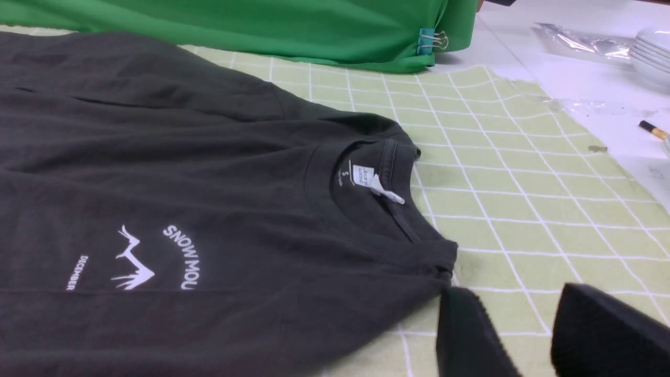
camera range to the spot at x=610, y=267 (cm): 36.1
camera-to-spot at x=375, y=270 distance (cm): 32.2
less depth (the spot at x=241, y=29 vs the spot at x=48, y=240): spot at x=48, y=240
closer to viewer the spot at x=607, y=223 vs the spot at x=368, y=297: spot at x=368, y=297
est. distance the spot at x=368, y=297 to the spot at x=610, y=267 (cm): 19.6
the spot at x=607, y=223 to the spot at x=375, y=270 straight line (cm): 22.2
